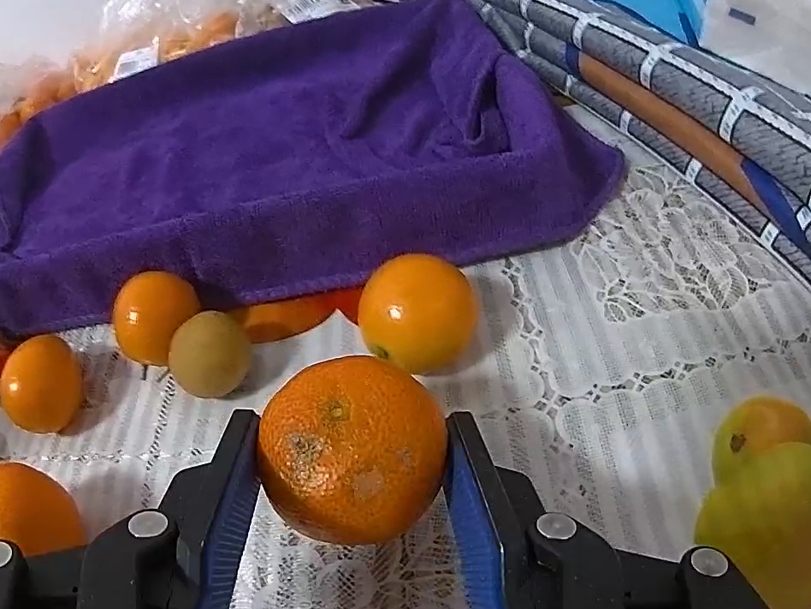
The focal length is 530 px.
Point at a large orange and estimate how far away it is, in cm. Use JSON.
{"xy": [353, 436], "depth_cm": 9.7}
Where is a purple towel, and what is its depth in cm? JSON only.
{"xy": [268, 165], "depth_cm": 24.7}
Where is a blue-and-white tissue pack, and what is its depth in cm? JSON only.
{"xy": [753, 7], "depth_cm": 17.0}
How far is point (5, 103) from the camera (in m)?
0.39
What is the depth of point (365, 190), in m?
0.16
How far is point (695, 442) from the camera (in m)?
0.12
